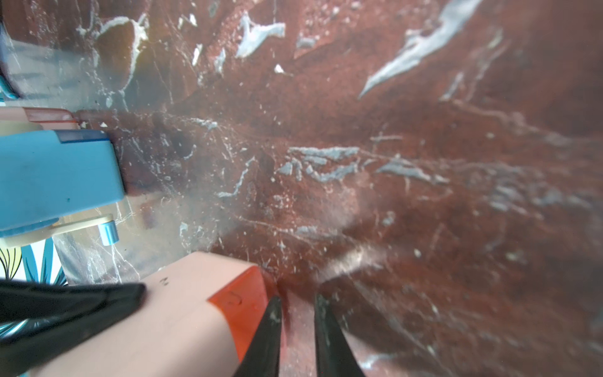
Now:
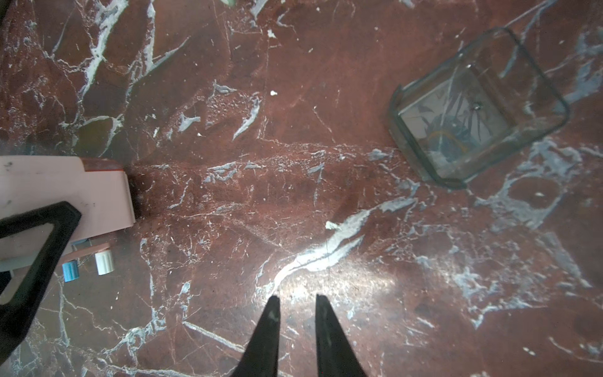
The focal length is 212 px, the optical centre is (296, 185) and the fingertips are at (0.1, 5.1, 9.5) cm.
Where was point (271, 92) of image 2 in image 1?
out of view
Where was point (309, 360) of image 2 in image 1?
out of view
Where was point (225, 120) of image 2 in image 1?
[350, 37]
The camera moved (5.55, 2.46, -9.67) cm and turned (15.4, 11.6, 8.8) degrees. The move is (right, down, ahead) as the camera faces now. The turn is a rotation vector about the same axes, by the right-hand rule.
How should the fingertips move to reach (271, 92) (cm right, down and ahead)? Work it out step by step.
In image 1: out of view, so can't triangulate
Estimated depth ~ 16.1 cm
Right of the camera ~ -1.9 cm
Down from the camera ~ -6.6 cm
Offset = (right, down, depth) - fingertips = (-1.9, -6.6, 16.1) - (0.1, 5.1, 9.5) = (-2.0, -11.7, 6.6) cm
Between the fingers? no
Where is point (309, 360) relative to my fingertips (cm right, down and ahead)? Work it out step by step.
In image 1: out of view, so can't triangulate
Estimated depth ~ 16.2 cm
Right of the camera ~ 1.0 cm
Down from the camera ~ 12.5 cm
Offset = (right, down, depth) - fingertips = (1.0, 12.5, 16.2) - (0.1, 5.1, 9.5) = (0.9, 7.4, 6.7) cm
Between the fingers? no
